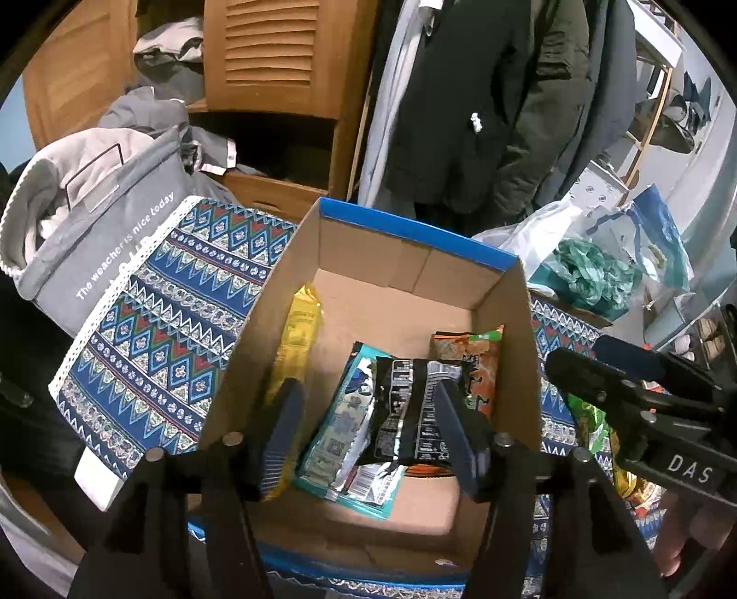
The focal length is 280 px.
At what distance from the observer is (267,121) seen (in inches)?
27.68

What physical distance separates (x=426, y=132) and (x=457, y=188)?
0.133 m

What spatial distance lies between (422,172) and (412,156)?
3.5 centimetres

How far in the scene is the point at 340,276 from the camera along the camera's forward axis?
1.179 feet

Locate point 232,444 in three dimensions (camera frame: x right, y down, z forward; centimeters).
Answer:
(-4.0, 4.1, 7.2)

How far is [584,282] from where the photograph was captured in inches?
16.11

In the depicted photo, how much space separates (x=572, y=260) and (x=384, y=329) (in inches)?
15.84

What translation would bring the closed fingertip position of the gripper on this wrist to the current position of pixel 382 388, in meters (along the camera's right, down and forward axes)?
(0.014, 0.036, 0.121)

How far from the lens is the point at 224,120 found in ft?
2.125

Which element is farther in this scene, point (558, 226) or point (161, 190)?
point (558, 226)

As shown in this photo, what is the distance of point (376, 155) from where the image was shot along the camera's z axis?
1.790 feet

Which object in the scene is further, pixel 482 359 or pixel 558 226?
pixel 558 226

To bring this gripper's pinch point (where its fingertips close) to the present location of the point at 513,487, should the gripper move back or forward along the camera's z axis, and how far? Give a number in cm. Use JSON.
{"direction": "back", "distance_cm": 7.7}

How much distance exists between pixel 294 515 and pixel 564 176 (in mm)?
671

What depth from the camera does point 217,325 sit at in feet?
1.003

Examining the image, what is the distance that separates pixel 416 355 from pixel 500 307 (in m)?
0.109

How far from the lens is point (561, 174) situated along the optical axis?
0.407 m

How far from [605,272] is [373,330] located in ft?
1.688

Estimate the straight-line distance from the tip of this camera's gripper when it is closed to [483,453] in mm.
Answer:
70

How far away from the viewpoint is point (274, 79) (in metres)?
0.450

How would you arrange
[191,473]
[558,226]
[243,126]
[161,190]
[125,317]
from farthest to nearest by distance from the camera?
[243,126], [558,226], [161,190], [125,317], [191,473]

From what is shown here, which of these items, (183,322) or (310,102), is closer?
(183,322)

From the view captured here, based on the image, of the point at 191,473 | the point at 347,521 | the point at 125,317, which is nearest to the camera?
the point at 191,473

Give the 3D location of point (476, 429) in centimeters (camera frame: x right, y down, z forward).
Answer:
(3.5, 3.8, 8.0)

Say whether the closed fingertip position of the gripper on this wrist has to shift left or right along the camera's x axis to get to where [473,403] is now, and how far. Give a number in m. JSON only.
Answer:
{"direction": "right", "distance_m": 0.092}

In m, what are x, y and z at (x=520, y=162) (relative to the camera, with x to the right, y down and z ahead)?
(0.272, -0.262, 0.397)

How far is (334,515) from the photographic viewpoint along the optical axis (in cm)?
21.0
